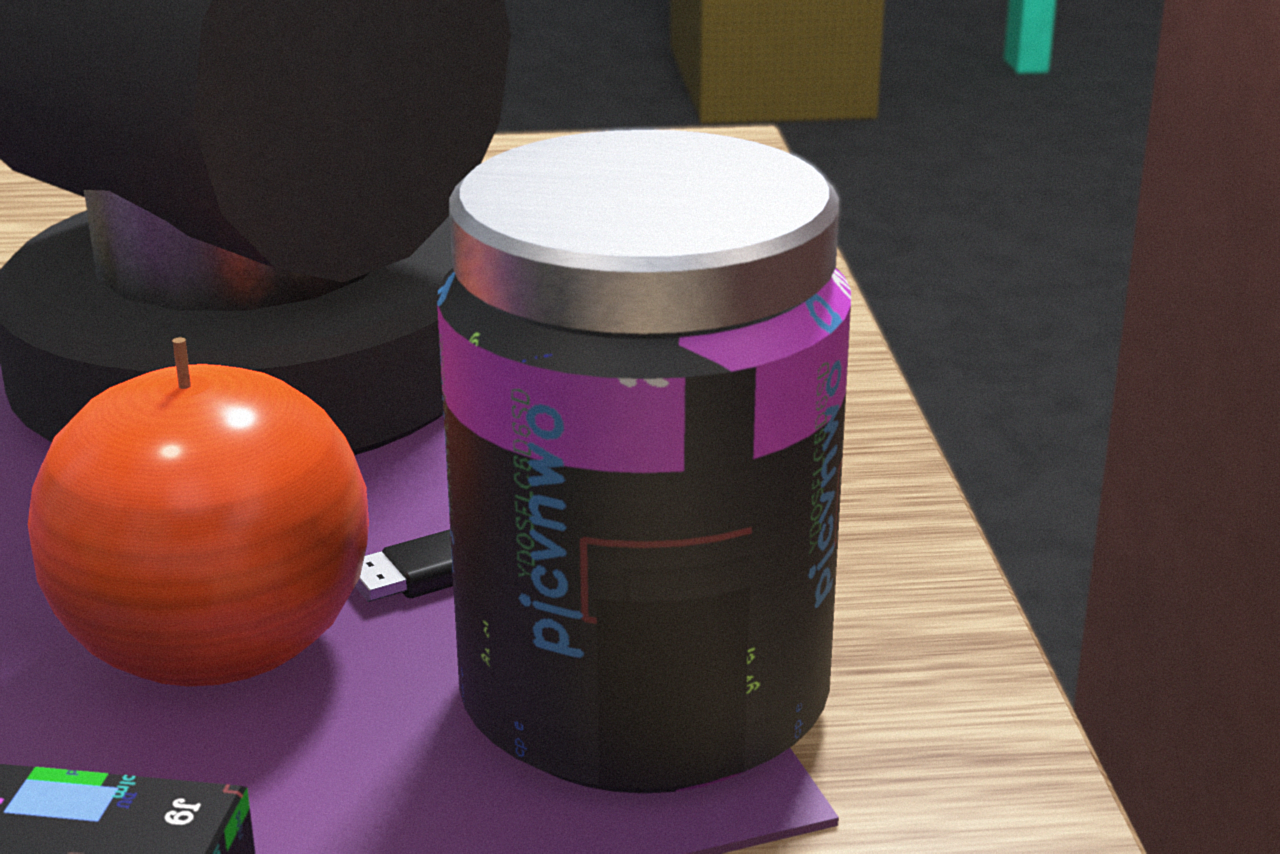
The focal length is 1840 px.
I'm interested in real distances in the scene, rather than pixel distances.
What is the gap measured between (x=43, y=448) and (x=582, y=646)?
210mm

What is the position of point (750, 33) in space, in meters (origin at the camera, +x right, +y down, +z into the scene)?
(0.200, -0.713, 3.337)

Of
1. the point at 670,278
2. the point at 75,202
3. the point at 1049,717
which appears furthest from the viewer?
the point at 75,202

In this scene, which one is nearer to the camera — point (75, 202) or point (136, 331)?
point (136, 331)

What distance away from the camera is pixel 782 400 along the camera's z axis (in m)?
0.319

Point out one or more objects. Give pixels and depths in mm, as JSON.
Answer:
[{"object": "jar", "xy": [644, 452], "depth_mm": 314}]

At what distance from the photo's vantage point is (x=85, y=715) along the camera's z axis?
37.8 cm

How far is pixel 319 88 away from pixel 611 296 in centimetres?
16.4

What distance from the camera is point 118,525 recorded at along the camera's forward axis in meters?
0.351

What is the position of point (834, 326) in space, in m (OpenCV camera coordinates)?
(0.034, -0.018, 0.326)

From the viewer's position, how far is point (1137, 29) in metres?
3.998

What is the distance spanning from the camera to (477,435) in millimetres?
329

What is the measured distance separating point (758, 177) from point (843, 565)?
0.127 meters

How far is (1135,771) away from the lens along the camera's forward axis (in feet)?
2.645

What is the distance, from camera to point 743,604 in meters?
0.333

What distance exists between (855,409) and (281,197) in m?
0.167

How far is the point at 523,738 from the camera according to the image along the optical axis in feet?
1.152

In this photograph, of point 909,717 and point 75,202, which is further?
point 75,202
